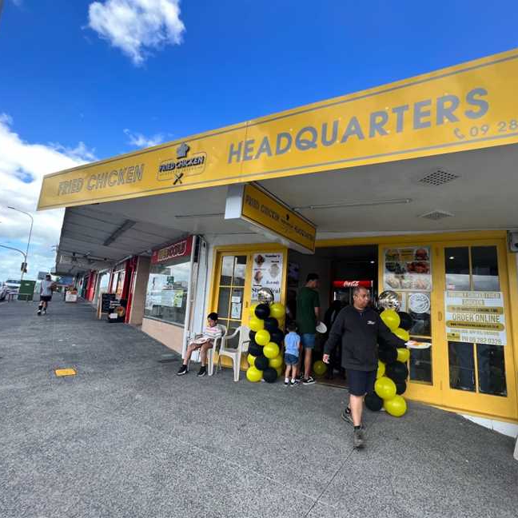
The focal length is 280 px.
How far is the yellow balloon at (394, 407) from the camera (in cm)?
329.1
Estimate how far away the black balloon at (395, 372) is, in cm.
340.8
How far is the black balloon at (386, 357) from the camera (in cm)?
342.4
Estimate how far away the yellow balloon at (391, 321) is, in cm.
356.1
